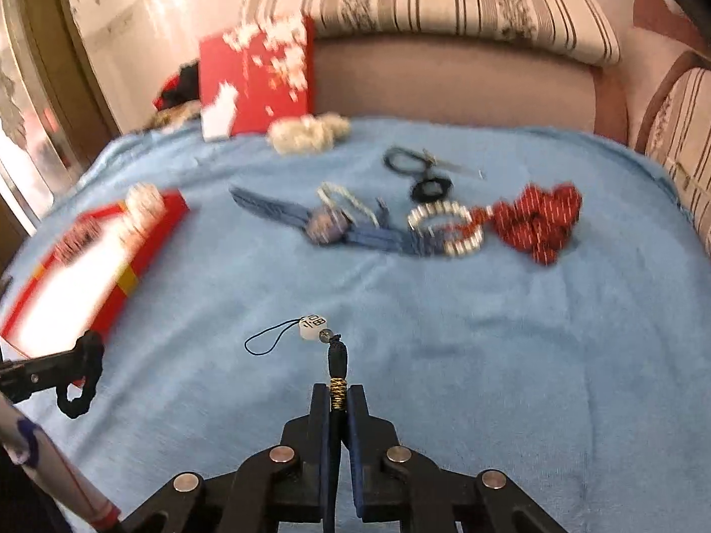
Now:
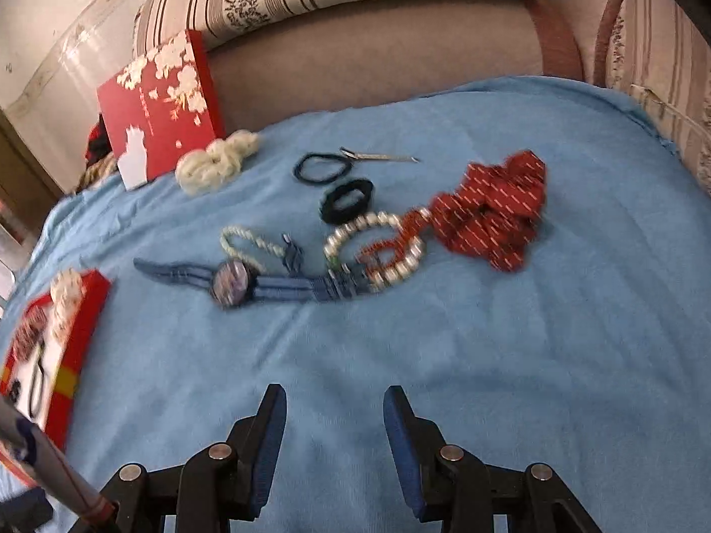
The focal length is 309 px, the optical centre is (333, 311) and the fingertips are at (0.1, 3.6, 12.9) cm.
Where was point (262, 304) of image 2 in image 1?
[351, 247]
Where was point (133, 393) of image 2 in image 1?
[207, 298]
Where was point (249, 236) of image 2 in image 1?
[345, 194]
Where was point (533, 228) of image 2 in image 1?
[566, 237]
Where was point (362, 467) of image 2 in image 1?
[429, 372]
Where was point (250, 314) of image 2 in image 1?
[339, 252]
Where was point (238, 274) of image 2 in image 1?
[335, 219]
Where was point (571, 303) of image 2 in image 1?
[587, 296]
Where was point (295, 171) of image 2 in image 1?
[385, 158]
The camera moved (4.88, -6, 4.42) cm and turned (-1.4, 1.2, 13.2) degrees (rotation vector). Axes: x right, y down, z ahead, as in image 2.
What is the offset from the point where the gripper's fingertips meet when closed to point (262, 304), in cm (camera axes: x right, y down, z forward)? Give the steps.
In image 1: (351, 247)
Lens distortion: small
Without the rotation = (351, 247) rotated by (1.4, -1.2, -13.2) degrees = (329, 237)
Parallax in x = 329 − 262 = 67 px
Pixels from centre = 329 − 333 = -4 px
Depth = (focal length × move right − pixels from centre × move ahead) ÷ parallax = (309 × 4.88 − (-4) × 4.42) ÷ 67 = (1507.92 − (-17.68)) ÷ 67 = 1525.6 ÷ 67 = 22.8 cm
Right of the camera ≈ -5.4 cm
Down from the camera ≈ -0.5 cm
From the fingertips = (right, down, depth) − fingertips = (-5.4, -0.5, 22.8) − (0.1, 3.6, 12.9) = (-5.5, -4.1, 9.9) cm
Would closing now pinch that exact spot? no
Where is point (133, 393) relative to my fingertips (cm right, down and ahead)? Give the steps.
In image 1: (207, 298)
Lens distortion: too large to triangulate
Depth ≈ 21.0 cm
Right of the camera ≈ -16.6 cm
Down from the camera ≈ 6.7 cm
From the fingertips = (right, down, depth) − fingertips = (-16.6, 6.7, 21.0) − (0.1, 3.6, 12.9) = (-16.7, 3.1, 8.1) cm
Would closing now pinch that exact spot? no
